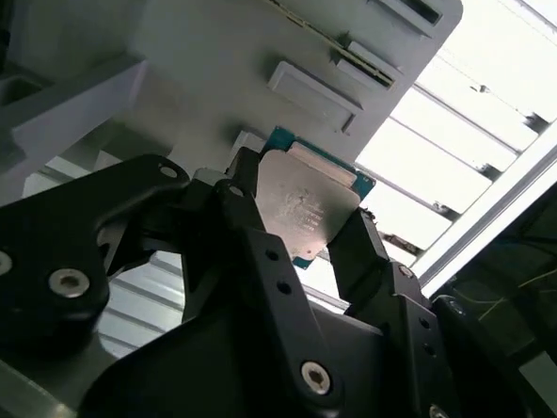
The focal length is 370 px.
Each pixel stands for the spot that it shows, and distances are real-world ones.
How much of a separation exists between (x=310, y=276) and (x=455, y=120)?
16.0 cm

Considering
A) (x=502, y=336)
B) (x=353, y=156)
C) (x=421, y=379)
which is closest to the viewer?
(x=421, y=379)

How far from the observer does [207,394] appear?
5.9cm

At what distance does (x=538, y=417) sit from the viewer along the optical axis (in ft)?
0.264

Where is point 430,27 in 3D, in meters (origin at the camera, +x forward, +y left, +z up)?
(0.183, -0.075, 0.089)

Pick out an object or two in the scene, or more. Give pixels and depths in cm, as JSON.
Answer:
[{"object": "chip", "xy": [307, 212], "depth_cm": 14.7}]

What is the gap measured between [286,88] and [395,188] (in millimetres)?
109

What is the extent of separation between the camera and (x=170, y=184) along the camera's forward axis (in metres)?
0.101

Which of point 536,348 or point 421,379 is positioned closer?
point 421,379

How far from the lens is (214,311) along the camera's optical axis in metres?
0.077

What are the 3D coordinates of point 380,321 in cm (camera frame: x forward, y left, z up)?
(9.9, -2.7, -3.0)

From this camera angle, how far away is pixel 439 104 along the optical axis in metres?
0.234

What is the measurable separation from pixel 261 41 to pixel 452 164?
0.492 feet

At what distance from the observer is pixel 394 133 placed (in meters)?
0.244

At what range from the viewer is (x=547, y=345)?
1164 millimetres

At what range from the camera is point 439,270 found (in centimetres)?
30.3

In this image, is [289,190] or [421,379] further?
[289,190]

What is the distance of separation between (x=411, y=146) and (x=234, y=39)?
0.132 m
